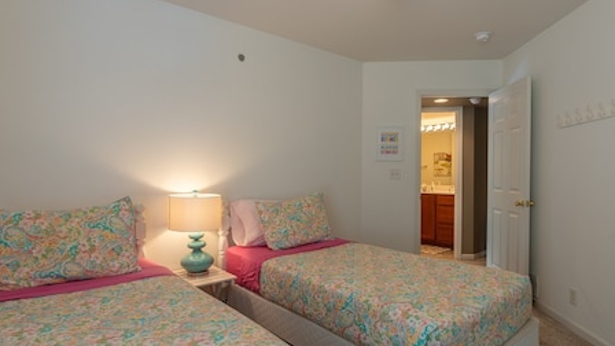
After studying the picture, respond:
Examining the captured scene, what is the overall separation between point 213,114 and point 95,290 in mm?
1563

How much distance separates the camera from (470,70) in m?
3.84

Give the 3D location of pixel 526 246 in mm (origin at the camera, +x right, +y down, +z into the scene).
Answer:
(1867, 626, 3100)

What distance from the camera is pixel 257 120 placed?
10.6 feet

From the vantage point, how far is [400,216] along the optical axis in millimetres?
3923

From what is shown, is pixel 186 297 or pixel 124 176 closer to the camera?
pixel 186 297

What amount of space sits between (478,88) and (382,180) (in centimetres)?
137

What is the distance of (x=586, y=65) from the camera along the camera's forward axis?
254cm

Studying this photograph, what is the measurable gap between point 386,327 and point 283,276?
80 centimetres

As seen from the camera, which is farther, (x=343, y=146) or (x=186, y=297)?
(x=343, y=146)

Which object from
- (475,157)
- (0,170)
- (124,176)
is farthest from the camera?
(475,157)

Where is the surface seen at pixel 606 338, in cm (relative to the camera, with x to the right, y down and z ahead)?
(193, 107, 233)

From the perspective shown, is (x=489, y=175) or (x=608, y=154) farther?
(x=489, y=175)

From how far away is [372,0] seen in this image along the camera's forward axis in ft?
8.49

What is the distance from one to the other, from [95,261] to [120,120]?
985mm

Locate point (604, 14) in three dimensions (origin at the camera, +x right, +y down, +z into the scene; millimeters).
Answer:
(1934, -1030, 2372)

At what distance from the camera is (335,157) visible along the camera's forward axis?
3790mm

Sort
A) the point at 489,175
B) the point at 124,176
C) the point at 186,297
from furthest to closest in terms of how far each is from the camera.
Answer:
1. the point at 489,175
2. the point at 124,176
3. the point at 186,297

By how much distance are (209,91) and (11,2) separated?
48.3 inches

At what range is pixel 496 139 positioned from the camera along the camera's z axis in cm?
365

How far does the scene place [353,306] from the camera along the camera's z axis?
1790mm

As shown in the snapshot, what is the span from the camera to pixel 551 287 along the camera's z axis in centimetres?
295

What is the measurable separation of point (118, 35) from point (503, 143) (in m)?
3.34
